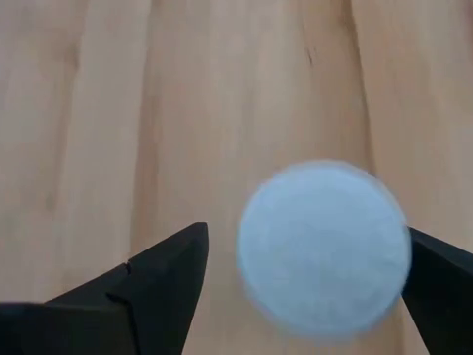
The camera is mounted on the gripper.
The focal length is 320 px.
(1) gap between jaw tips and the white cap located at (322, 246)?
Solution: 3.1 cm
